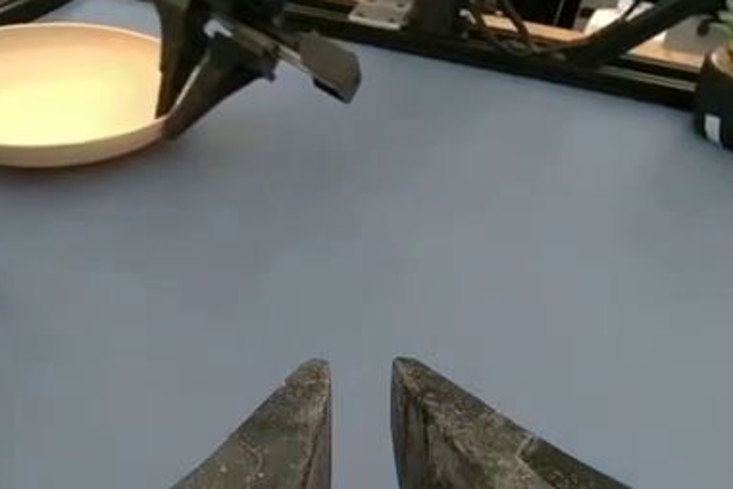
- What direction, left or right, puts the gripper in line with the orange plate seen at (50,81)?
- Left, as far as I can tell.
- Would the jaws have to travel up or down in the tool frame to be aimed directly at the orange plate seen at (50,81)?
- It's up.
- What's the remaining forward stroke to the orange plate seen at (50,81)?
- Estimated 38.9 cm.
